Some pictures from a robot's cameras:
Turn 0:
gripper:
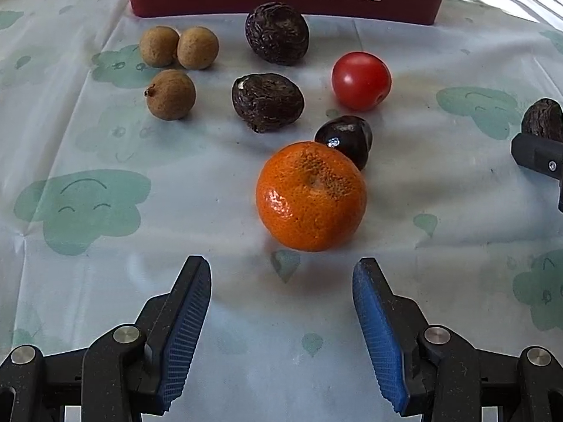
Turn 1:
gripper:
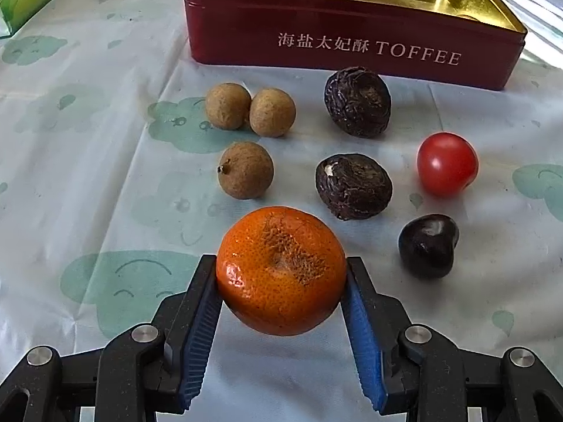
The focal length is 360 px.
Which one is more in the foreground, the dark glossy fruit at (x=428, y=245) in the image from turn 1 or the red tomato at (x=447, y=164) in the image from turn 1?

It looks like the dark glossy fruit is nearer.

